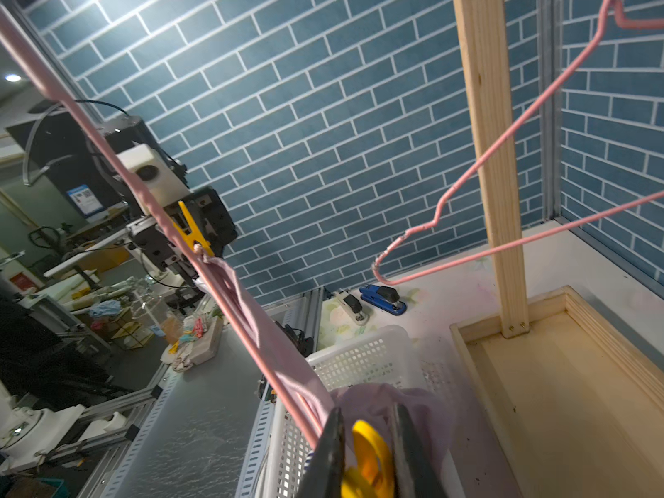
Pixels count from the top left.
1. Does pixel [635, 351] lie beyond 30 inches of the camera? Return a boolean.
false
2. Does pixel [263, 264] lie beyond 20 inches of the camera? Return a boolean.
true
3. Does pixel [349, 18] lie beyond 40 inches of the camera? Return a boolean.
false
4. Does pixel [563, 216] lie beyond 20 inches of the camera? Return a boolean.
true
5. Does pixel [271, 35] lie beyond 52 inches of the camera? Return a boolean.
false
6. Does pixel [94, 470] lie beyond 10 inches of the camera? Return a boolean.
true
